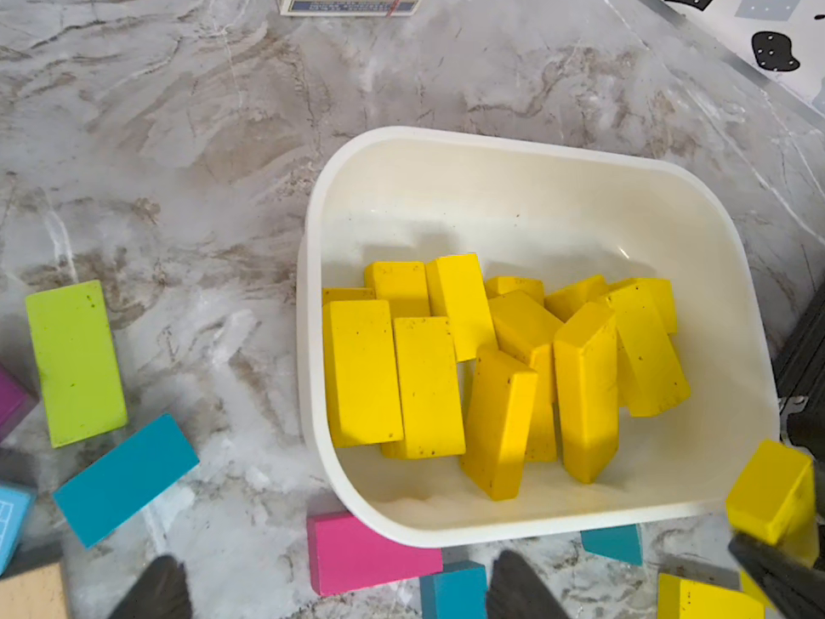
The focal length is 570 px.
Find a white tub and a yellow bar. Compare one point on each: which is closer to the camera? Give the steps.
White tub: at (557, 213), depth ≈ 33.2 cm
Yellow bar: at (506, 383), depth ≈ 25.5 cm
Comparison: 25.5 < 33.2
Closer to the camera: yellow bar
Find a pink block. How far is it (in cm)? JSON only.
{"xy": [359, 558], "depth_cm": 25.2}
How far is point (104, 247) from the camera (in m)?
0.261
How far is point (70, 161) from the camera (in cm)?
26.5
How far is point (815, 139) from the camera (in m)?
0.457
